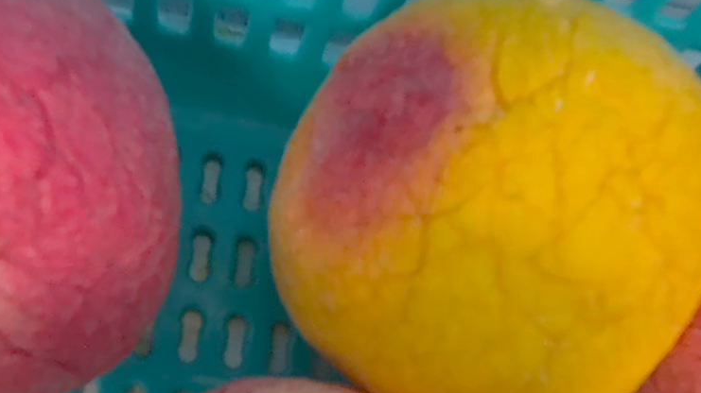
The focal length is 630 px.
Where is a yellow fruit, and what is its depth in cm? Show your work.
Location: (505, 205)
Edges: (321, 87), (685, 326)
Size in the image = √((685 - 321)² + (326 - 87)²) = 435 px
True size ≈ 5.9 cm
Distance = focal length × true size / size in the image = 630 × 5.9 / 435 = 8.5 cm
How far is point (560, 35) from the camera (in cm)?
8.2
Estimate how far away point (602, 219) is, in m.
0.078
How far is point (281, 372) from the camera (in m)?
0.134
